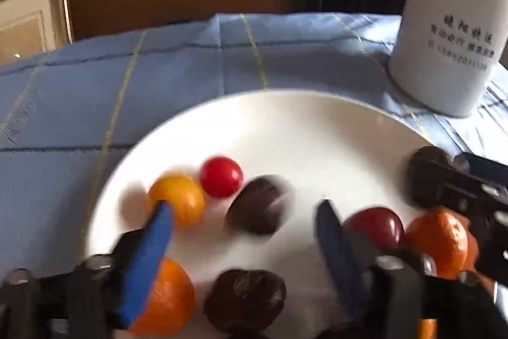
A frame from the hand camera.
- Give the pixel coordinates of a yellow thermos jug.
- not in the image
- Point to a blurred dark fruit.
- (257, 206)
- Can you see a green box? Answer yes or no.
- no
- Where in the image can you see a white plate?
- (295, 116)
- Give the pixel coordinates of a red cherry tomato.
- (220, 176)
